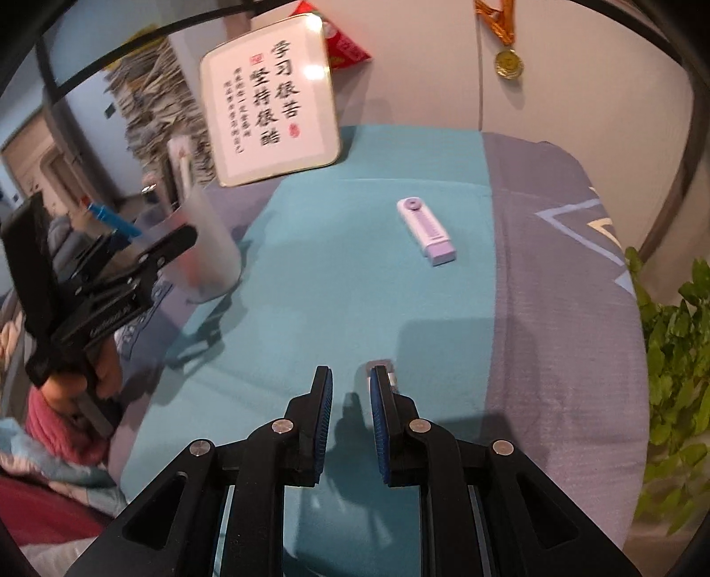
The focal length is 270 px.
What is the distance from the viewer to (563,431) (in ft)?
0.380

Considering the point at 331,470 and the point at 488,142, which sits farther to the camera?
the point at 488,142

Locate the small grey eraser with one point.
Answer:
[391, 366]

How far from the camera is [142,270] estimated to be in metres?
0.134

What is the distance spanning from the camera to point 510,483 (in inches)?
1.94

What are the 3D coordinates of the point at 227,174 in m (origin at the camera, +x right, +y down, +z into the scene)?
(-0.182, -0.187, 0.336)

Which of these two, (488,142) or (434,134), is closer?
(488,142)

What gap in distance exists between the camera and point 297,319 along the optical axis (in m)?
0.200

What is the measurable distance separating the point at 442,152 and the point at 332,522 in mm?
390

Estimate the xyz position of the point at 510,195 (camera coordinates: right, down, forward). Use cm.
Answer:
(16.3, -11.2, 23.4)

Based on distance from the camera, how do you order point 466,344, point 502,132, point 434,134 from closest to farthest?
point 466,344 < point 434,134 < point 502,132

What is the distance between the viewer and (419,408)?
0.148 m

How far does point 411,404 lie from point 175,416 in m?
0.186

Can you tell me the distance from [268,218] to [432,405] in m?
0.248

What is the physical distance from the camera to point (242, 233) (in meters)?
0.278

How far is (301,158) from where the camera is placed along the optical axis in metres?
0.316

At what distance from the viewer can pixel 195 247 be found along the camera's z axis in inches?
7.55

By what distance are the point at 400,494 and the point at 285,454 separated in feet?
0.307

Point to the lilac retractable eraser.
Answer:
(427,232)
